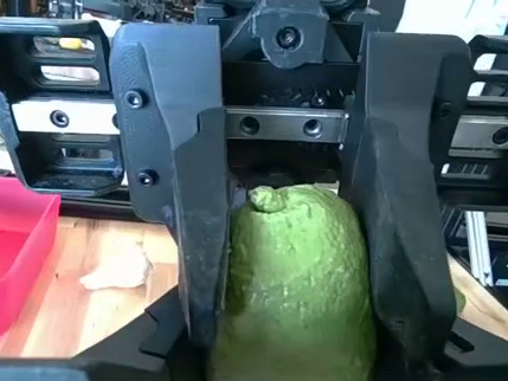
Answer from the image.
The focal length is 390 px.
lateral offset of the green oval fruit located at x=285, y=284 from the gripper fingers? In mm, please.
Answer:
3 millimetres to the left.
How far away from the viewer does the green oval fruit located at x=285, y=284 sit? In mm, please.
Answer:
77 millimetres.
